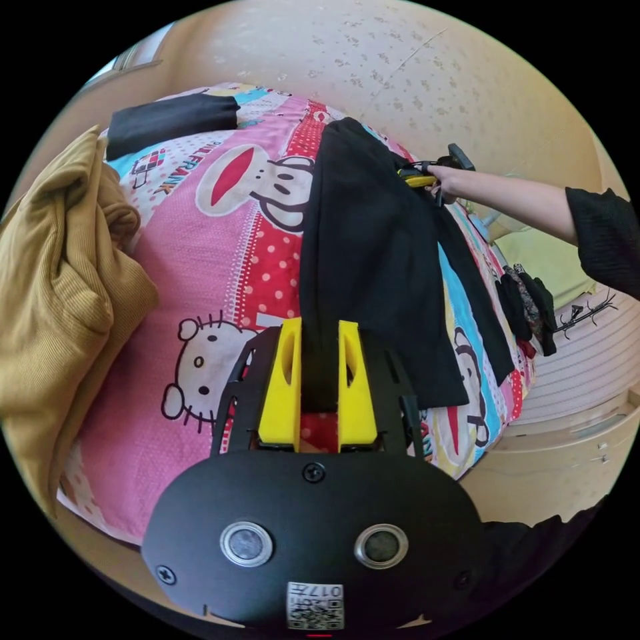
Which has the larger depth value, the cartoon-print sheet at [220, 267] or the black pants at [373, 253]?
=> black pants
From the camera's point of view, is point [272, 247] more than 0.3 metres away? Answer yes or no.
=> No
